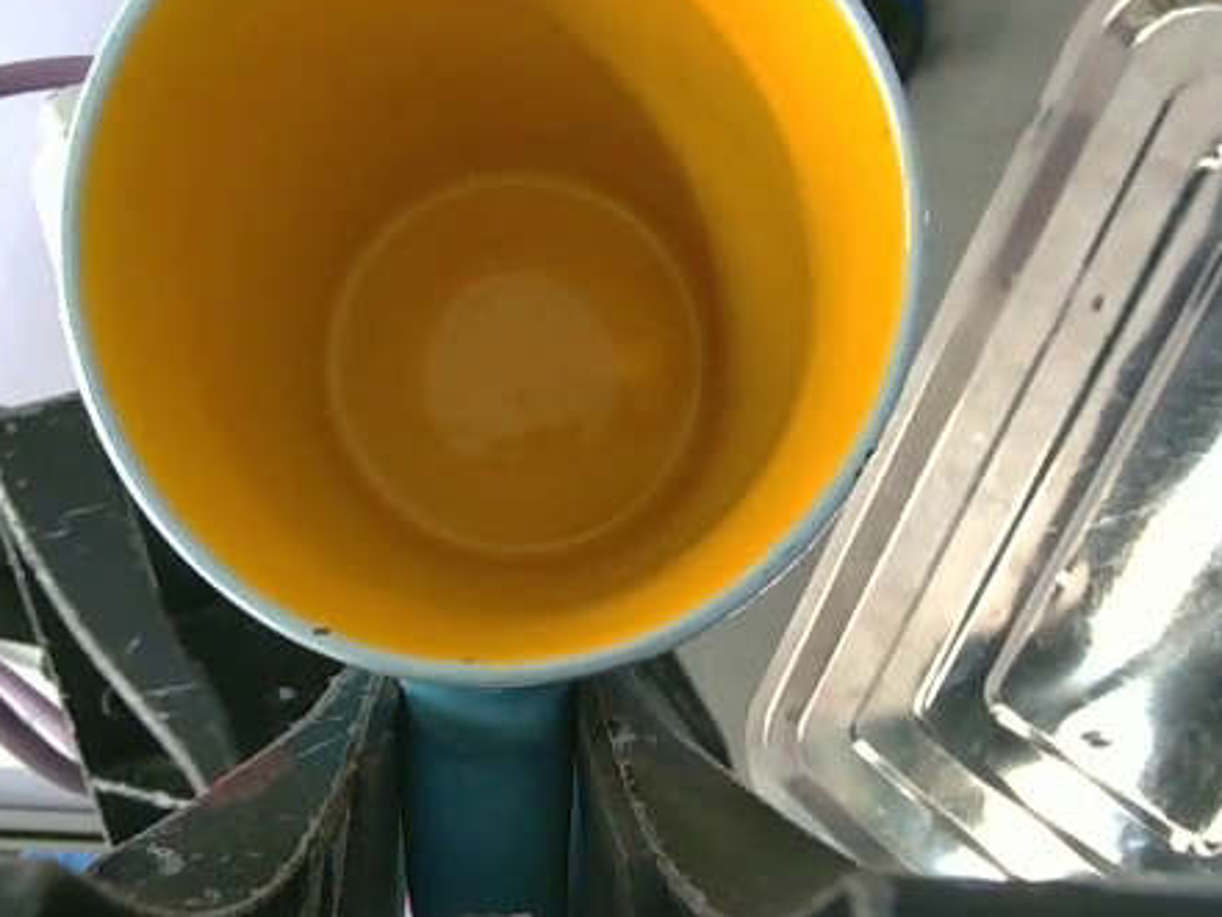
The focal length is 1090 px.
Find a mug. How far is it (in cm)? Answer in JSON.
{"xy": [497, 214], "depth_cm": 14.4}
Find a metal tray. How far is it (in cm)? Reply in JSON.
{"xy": [1098, 638], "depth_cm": 35.2}
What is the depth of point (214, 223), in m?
0.12
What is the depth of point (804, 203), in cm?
11.1
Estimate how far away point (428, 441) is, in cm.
14.6
